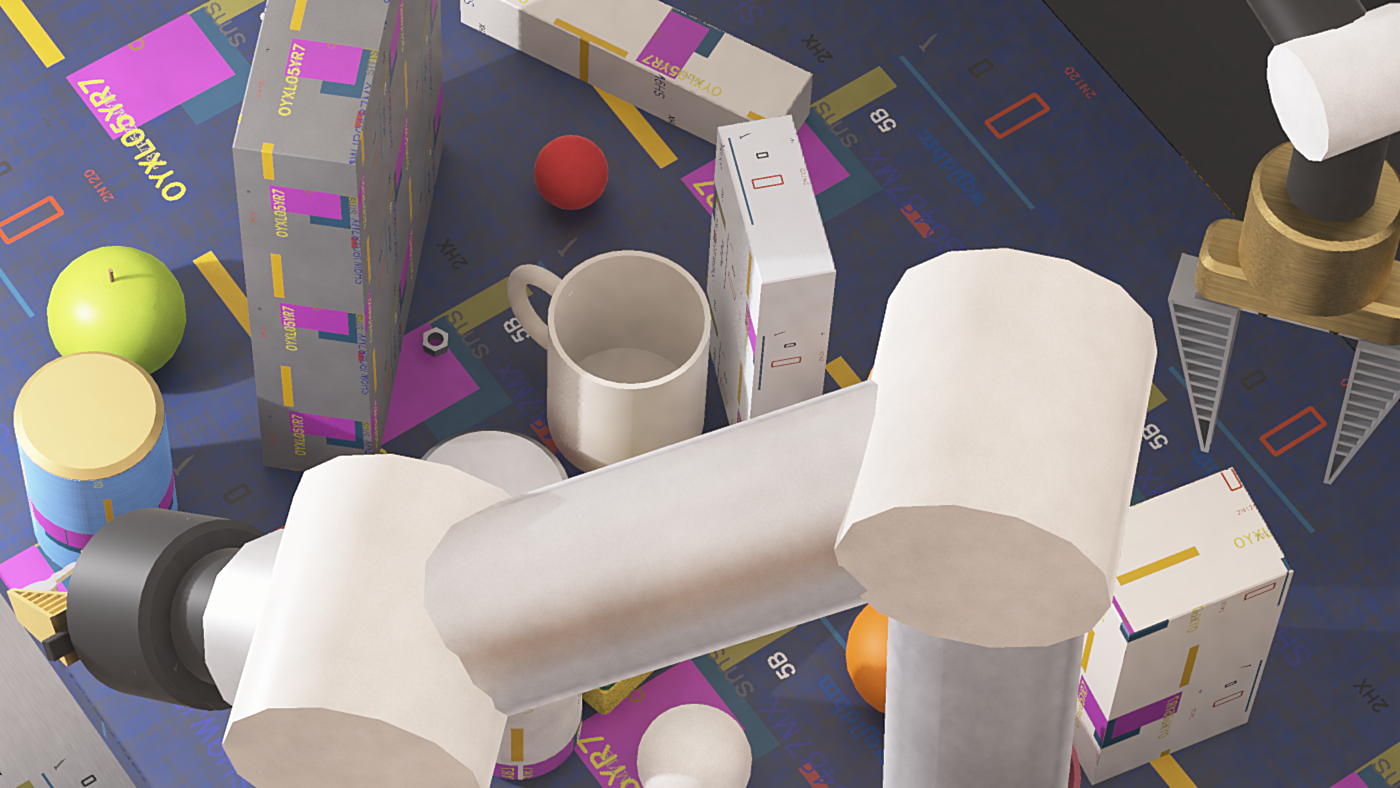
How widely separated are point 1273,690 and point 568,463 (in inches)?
15.02

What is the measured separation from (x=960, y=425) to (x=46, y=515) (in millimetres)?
762

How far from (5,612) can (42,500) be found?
2.560 feet

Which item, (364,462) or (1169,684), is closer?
(364,462)

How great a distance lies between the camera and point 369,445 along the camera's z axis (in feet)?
7.564

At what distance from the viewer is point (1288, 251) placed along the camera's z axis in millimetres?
2044

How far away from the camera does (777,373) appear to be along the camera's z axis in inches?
88.91

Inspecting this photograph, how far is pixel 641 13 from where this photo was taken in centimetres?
244.7

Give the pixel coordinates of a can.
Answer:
(91, 448)

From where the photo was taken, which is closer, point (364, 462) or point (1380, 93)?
point (364, 462)

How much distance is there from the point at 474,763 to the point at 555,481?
0.614 m

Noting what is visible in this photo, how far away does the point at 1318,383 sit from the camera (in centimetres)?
238.8

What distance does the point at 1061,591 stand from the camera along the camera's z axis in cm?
164.5

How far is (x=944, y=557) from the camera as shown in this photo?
1.642m

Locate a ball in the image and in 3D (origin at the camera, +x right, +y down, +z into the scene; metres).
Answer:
[694, 750], at (-0.003, 0.174, 2.203)

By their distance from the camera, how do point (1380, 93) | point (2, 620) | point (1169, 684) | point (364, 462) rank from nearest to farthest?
1. point (364, 462)
2. point (1380, 93)
3. point (1169, 684)
4. point (2, 620)

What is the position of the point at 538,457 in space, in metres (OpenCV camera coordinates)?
(-0.083, 0.032, 2.308)

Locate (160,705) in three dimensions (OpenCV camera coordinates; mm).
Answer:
(-271, 157, 2268)

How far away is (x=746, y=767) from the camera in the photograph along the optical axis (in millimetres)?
2219
